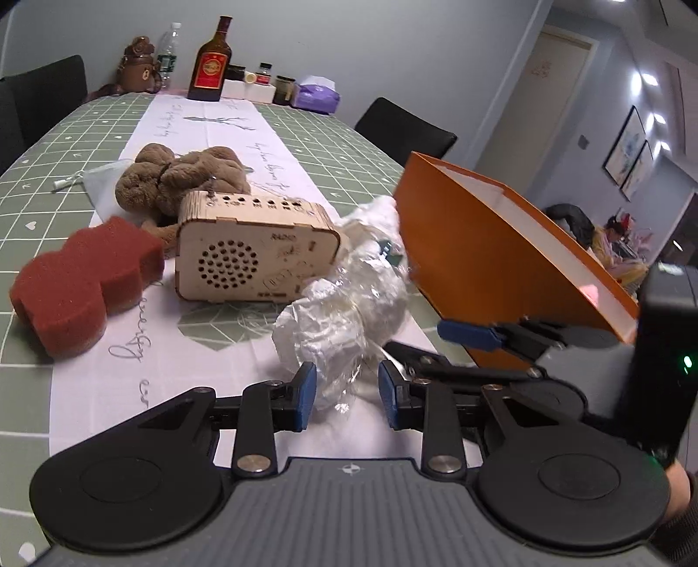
Along the viewing direction, how far away is the point at <169, 387>?
=> Maybe 16.5 cm.
Say which is more distant from the camera: the point at <356, 99> or the point at <200, 37>.
=> The farther one is the point at <356, 99>.
For this image, determine the depth of the point at <596, 123>.
=> It's 183.3 cm away.
